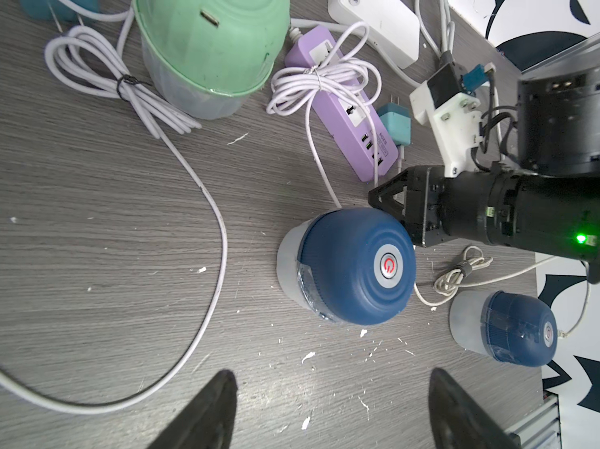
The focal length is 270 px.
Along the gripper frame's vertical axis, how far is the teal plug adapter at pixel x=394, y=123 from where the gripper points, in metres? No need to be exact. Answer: up: 0.05 metres
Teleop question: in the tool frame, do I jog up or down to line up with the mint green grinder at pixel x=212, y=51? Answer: up
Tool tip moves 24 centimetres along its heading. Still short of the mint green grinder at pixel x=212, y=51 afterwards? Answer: nope
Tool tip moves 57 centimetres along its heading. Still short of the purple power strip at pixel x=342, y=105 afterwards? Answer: nope
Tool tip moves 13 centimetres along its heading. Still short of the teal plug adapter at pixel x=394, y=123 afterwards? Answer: yep
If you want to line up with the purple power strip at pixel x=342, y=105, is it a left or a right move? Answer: right
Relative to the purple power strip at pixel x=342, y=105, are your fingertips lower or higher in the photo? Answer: lower
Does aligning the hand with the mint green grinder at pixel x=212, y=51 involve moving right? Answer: nope
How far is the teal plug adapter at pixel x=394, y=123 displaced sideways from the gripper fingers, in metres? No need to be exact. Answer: right: 0.09 metres
